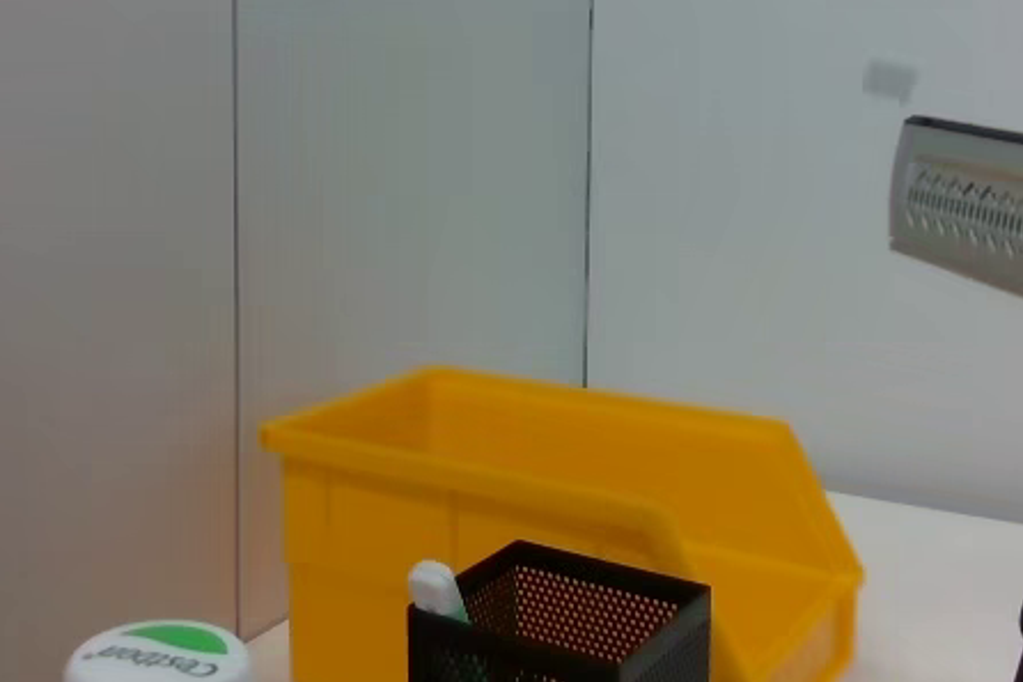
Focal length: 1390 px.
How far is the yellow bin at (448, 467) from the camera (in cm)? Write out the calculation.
Physical span ≈ 23.5 cm
Edge pixels: (285, 539), (845, 539)
Span in pixels = 845 − 285 = 560 px
Distance = focal length × physical span ÷ span in pixels = 1390 × 23.5 ÷ 560 = 58.3 cm
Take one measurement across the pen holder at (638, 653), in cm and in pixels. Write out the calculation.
Physical span ≈ 9.6 cm
Edge pixels: (409, 625), (709, 625)
Span in pixels = 709 − 409 = 300 px
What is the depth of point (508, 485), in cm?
52.1
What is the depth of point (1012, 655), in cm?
64.7
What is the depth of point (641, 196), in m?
0.977
